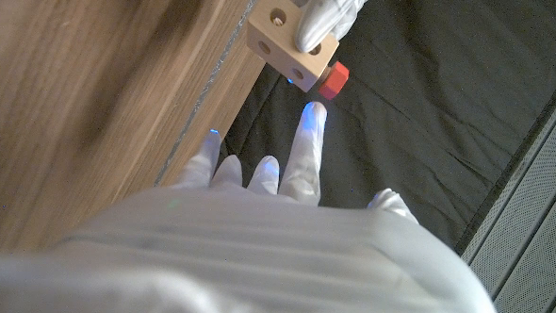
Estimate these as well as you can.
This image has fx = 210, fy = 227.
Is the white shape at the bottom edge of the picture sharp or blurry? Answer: Blurry
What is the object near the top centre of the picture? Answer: It is a light wooden block with round holes and a red piece sticking out of one end.
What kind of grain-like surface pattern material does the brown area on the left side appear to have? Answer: Wood
In this image, which is closer: the wooden block at (285, 41) or the surface at (408, 64)? Answer: the wooden block at (285, 41)
